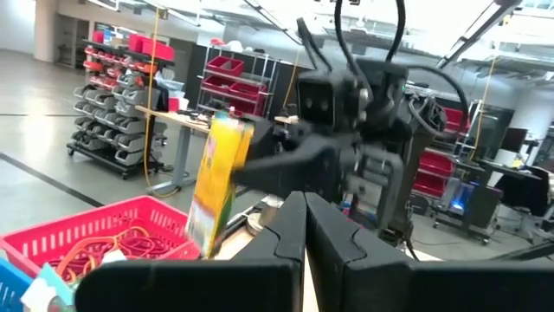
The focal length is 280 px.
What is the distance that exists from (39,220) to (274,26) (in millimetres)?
4589

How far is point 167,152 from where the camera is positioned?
360.3 cm

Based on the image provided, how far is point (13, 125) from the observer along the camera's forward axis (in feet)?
11.267

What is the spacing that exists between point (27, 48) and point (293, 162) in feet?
23.314

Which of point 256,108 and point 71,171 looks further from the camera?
point 256,108

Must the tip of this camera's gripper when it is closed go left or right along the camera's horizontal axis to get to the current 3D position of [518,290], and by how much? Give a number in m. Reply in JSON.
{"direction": "right", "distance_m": 0.020}

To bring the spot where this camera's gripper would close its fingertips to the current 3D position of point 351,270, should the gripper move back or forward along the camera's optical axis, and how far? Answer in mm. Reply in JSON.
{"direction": "back", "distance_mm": 53}

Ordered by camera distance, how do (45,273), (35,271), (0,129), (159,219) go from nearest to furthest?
(45,273), (35,271), (159,219), (0,129)

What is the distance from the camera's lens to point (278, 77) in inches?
198.45

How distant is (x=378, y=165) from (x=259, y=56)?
5.229 m

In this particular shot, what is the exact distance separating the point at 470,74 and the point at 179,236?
518.2 centimetres

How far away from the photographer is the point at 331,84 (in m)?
0.234

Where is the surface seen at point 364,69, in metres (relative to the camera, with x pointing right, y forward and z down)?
(0.085, 0.278, -0.088)

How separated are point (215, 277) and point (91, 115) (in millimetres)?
3453

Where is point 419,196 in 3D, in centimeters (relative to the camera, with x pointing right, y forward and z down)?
(189.6, 377.7, 50.9)

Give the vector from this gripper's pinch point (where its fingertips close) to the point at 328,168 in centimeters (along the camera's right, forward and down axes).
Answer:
(2.7, 10.2, -1.2)

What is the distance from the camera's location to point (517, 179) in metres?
3.407

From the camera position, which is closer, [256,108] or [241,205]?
[241,205]

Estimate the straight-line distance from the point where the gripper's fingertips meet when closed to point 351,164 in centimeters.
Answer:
12.2

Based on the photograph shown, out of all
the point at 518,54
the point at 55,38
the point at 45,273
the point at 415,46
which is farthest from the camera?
the point at 55,38

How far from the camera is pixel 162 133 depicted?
10.637 feet

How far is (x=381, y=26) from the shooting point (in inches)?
171.11

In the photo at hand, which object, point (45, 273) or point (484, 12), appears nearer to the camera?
point (45, 273)

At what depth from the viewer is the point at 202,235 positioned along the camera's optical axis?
0.620ft

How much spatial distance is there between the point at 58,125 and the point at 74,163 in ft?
4.796

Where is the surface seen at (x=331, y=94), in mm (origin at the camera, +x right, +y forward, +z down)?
(44, 237, -54)

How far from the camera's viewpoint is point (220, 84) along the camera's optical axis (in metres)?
5.134
